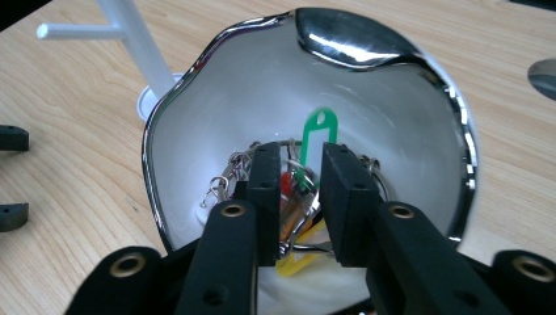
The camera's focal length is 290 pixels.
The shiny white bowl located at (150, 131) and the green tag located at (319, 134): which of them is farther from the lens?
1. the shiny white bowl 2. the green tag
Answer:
2
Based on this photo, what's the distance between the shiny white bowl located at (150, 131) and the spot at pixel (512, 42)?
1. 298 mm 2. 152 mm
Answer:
1
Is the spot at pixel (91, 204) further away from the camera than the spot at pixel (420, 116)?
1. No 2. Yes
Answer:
2
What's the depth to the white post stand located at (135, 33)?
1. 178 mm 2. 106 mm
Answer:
1
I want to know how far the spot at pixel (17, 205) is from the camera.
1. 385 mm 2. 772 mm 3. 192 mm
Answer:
3
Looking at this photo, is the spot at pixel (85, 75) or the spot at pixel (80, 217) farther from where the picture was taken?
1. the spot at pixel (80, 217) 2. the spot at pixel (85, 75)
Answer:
2
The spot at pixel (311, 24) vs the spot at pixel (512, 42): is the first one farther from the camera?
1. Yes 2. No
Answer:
2
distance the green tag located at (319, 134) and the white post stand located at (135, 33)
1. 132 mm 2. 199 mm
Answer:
1
